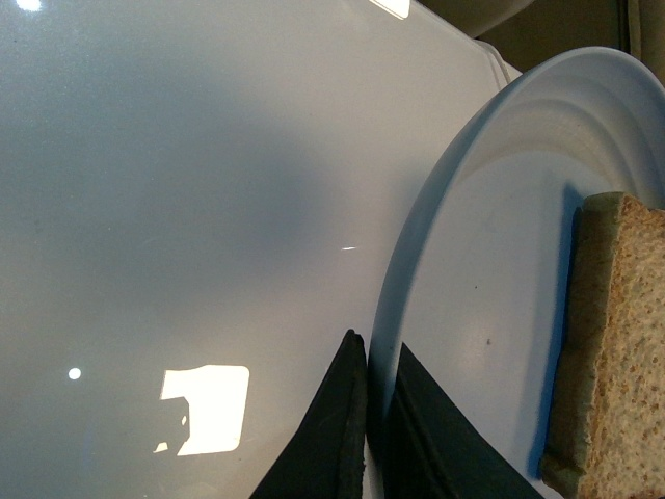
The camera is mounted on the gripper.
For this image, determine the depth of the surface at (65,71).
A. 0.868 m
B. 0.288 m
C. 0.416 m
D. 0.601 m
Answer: B
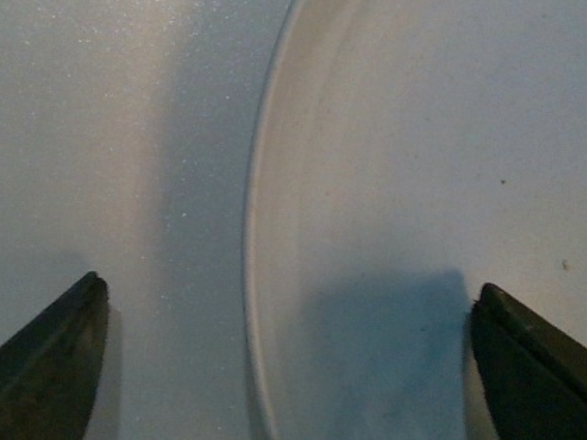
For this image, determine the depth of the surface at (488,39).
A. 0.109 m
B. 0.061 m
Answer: A
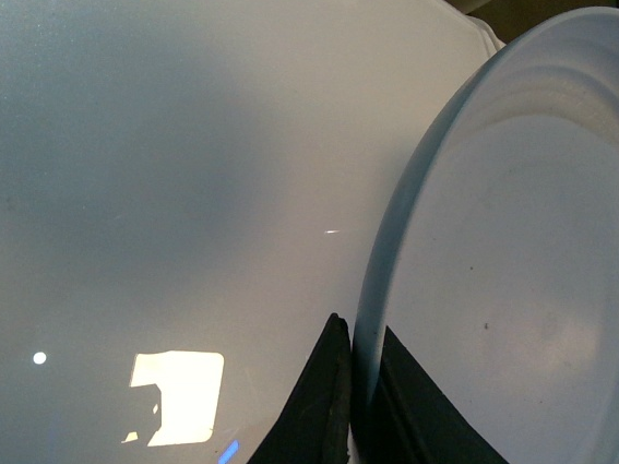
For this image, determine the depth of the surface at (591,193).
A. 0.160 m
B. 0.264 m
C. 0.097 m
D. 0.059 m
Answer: A
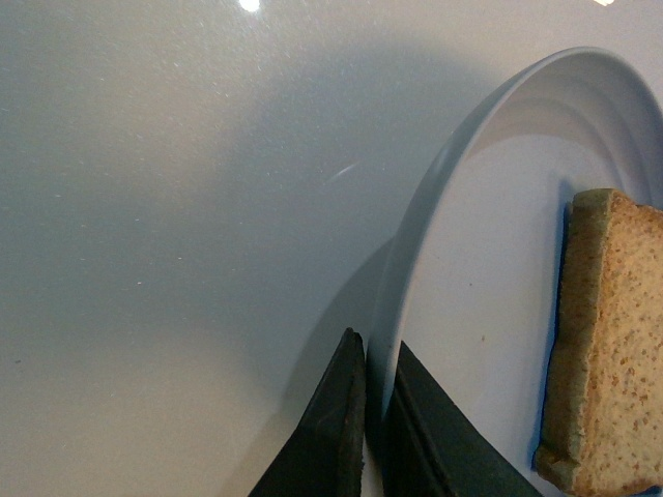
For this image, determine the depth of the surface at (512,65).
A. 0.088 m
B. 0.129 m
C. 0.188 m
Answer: C
